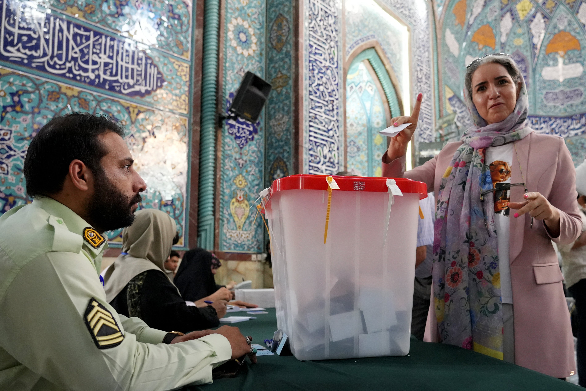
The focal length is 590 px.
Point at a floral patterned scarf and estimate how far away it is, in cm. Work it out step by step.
Pixel: (472, 237)
Opposite edges: (460, 345), (470, 96)
Size in the image = sqrt((470 - 460)**2 + (345 - 96)**2) = 249 px
True size ~ 77.6 cm
Depth = focal length * true size / size in the image = 590 * 77.6 / 249 = 183.9 cm
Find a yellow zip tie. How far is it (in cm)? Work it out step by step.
Pixel: (329, 202)
Opposite edges: (324, 244), (331, 177)
Size in the image = sqrt((331 - 324)**2 + (244 - 177)**2) = 67 px
True size ~ 16.4 cm
Depth = focal length * true size / size in the image = 590 * 16.4 / 67 = 144.4 cm
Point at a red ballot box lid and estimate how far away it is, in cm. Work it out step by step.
Pixel: (346, 183)
Opposite edges: (272, 182), (426, 186)
Size in the image = sqrt((426 - 272)**2 + (186 - 182)**2) = 154 px
True size ~ 38.2 cm
Depth = focal length * true size / size in the image = 590 * 38.2 / 154 = 146.4 cm
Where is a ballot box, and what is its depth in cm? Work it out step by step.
Pixel: (343, 262)
Opposite edges: (338, 176), (348, 357)
Size in the image = sqrt((348 - 338)**2 + (357 - 176)**2) = 181 px
True size ~ 45.2 cm
Depth = focal length * true size / size in the image = 590 * 45.2 / 181 = 147.3 cm
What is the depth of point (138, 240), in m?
2.61
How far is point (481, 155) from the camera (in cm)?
191.1
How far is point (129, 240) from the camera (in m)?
2.67
